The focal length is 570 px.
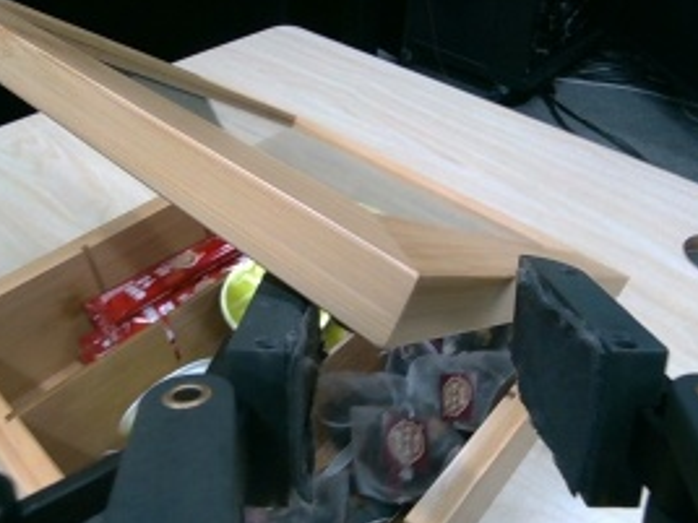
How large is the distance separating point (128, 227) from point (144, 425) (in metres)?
0.261

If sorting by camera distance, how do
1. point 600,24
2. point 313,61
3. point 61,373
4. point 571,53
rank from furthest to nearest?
point 600,24, point 571,53, point 313,61, point 61,373

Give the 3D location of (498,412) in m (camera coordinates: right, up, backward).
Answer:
(0.059, -0.059, -0.219)

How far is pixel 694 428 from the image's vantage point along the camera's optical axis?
0.193 ft

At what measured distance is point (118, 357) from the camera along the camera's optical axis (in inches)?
9.66

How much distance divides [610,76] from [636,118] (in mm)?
295

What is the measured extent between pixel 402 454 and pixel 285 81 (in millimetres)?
467

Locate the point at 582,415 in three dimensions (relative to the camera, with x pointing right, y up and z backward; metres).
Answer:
(0.030, -0.020, -0.072)

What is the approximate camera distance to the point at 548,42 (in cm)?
180.7

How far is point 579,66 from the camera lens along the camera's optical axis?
2049 millimetres

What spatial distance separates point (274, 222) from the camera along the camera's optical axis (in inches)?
3.25

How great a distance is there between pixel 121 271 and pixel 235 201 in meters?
0.250

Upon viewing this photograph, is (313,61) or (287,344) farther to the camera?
(313,61)

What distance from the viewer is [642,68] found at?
205.7 cm

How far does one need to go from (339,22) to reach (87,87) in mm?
1760

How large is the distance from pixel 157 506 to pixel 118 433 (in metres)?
0.238

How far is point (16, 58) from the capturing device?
13.6cm

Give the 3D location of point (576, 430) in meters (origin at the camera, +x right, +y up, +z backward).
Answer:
(0.030, -0.023, -0.074)

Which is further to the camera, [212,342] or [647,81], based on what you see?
[647,81]

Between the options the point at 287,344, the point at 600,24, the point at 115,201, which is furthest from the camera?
the point at 600,24

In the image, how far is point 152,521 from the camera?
5.0 cm

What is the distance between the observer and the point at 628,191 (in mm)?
454
